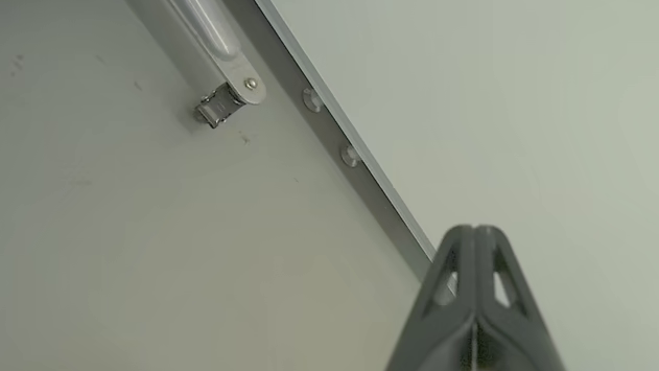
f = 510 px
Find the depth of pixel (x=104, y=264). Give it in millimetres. Estimated at 503 mm.
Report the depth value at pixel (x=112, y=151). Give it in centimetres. Around 54.3 cm.
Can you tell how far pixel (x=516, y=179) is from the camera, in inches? Approximately 25.5 in.
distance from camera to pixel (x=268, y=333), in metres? About 0.601 m from the camera.
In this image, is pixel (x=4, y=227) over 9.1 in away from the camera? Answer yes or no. yes
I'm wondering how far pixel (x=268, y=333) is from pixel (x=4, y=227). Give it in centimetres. Estimated: 26.6 cm.
